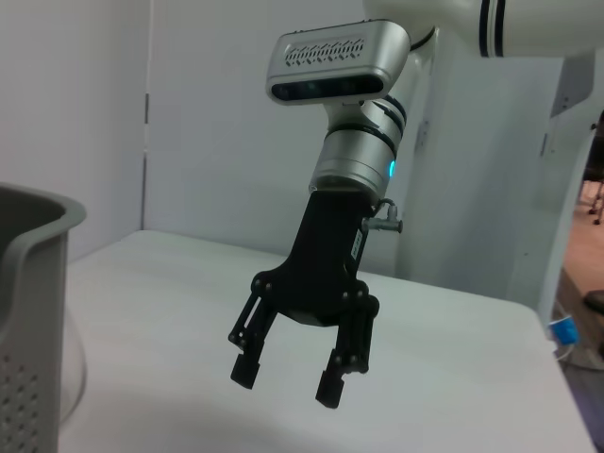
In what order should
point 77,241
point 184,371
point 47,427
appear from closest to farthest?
1. point 47,427
2. point 184,371
3. point 77,241

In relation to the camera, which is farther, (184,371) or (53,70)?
(53,70)

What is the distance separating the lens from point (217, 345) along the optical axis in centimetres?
55.3

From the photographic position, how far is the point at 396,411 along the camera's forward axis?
48.4 cm

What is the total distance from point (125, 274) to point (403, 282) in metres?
0.365

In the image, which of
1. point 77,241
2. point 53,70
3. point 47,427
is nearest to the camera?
point 47,427

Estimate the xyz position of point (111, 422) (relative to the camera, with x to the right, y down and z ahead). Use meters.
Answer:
(-0.136, 0.142, 0.429)

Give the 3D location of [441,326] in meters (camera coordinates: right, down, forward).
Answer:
(0.167, 0.110, 0.661)

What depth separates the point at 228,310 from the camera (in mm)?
630

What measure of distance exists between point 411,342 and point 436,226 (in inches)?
10.05

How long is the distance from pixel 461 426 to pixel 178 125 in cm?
57.2

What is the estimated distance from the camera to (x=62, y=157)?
0.672 meters

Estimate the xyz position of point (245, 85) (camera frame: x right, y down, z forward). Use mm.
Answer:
(-70, -205, 813)

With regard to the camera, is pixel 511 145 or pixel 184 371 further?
pixel 511 145

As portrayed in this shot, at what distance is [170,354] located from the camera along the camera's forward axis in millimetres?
530

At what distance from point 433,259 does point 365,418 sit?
15.98 inches

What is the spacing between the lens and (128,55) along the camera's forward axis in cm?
77.5

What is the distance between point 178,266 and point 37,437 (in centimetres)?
46.2

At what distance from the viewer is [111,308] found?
60.5cm

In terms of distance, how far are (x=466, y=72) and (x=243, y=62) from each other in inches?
11.90

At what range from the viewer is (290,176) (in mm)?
834

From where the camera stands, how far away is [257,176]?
0.841 m

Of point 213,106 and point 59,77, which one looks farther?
point 213,106
